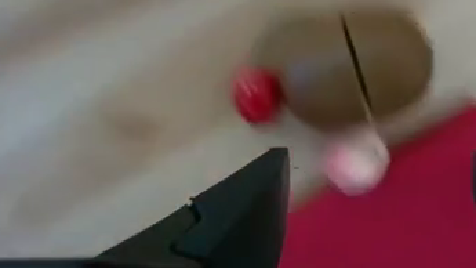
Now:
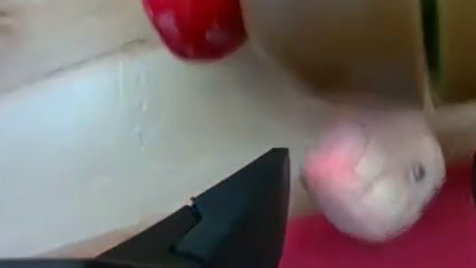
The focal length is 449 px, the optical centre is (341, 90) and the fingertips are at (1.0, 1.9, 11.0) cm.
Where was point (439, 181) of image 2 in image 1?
[386, 155]
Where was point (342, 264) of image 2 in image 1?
[350, 213]
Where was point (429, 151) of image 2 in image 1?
[377, 141]
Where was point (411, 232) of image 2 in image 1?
[383, 183]
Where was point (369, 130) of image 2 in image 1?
[351, 140]
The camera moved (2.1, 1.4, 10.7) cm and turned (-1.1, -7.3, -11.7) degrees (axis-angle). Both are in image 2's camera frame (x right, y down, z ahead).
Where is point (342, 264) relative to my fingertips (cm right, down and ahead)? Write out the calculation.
Same point in image 1: (350, 213)
Lens distortion: small
Corrected for the turn = (350, 213) rotated by (1.1, 7.3, 11.7) degrees = (383, 210)
Parallax in y = 210 − 264 = -54 px
Pixels from centre = 210 − 90 = 120 px
Depth = (focal length × move down − pixels from centre × move ahead) ÷ parallax = (449 × 1.4 − 120 × 10.7) ÷ (-54) = (628.6 − 1284) ÷ (-54) = -655.4 ÷ (-54) = 12.1 cm
Right of the camera = (x − centre x) × depth ÷ focal length = (342 − 341) × 12.1 ÷ 449 = 0.0 cm
Down from the camera = (y − centre y) × depth ÷ focal length = (264 − 90) × 12.1 ÷ 449 = 4.7 cm
Offset = (right, down, depth) − fingertips = (0.0, 4.7, 12.1) − (1.0, 1.9, 11.0) = (-1.0, 2.8, 1.1) cm
Would the fingertips close on that exact spot? no
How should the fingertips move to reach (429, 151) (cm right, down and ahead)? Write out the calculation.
Same point in image 1: (377, 141)
Lens distortion: small
Corrected for the turn = (377, 141) rotated by (1.1, 7.3, 11.7) degrees = (424, 145)
Parallax in y = 145 − 151 = -6 px, too small to triangulate
Estimated depth ≈ 9.9 cm
Right of the camera = (x − centre x) × depth ÷ focal length = (429 − 341) × 9.9 ÷ 449 = 1.9 cm
Down from the camera = (y − centre y) × depth ÷ focal length = (151 − 90) × 9.9 ÷ 449 = 1.3 cm
Offset = (right, down, depth) − fingertips = (1.9, 1.3, 9.9) − (1.0, 1.9, 11.0) = (0.9, -0.6, -1.1) cm
Would the fingertips close on that exact spot? yes
